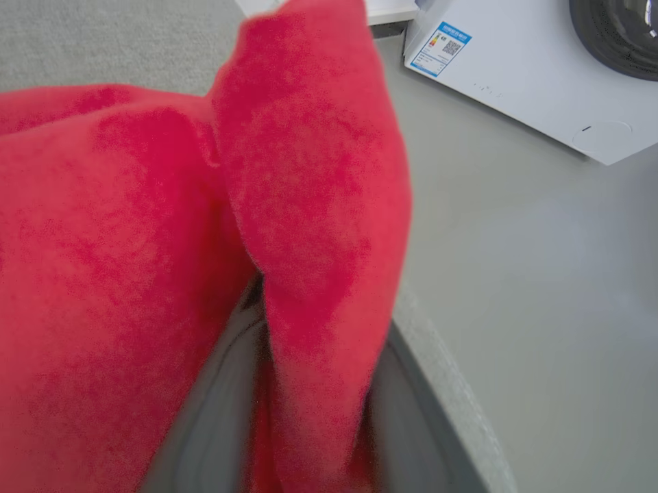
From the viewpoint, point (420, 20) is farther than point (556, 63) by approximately 0.10 meters.
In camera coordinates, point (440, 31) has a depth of 0.66 meters.
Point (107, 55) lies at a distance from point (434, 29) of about 0.69 meters.
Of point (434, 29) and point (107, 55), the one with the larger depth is point (434, 29).
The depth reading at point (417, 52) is 0.65 meters.
